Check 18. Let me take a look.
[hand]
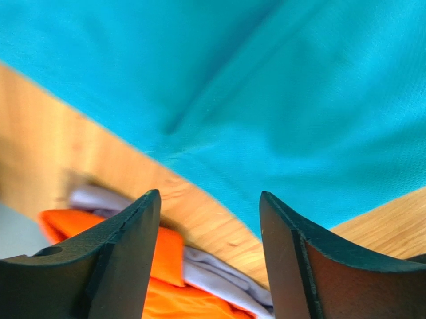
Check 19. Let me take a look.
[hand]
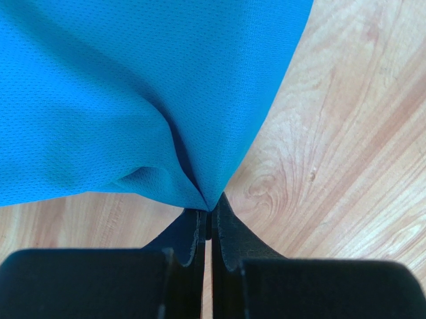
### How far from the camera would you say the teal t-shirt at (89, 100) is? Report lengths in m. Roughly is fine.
Maybe 0.12 m.

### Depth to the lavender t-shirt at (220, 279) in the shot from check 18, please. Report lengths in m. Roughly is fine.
The depth is 0.29 m.

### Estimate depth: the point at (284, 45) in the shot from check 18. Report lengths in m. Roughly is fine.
Looks like 0.13 m.

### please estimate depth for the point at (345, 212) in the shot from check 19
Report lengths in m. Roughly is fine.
Close to 0.16 m.

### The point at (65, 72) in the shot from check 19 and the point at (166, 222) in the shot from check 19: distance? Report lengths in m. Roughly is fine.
Around 0.09 m, point to point.

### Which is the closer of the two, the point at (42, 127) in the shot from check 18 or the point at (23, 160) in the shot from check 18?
The point at (42, 127) in the shot from check 18 is the nearer one.

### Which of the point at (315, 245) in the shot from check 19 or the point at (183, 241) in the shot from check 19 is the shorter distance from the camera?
Closer: the point at (183, 241) in the shot from check 19

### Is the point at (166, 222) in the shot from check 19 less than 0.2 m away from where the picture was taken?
yep

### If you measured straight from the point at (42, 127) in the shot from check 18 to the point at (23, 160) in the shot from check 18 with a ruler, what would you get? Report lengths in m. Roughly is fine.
Just about 0.07 m.

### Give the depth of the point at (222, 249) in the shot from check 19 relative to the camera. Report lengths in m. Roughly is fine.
Close to 0.07 m.

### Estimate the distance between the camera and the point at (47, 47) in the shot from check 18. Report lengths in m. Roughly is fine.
Roughly 0.18 m from the viewpoint.

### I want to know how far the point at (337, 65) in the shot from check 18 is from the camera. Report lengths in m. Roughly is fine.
That's 0.13 m.

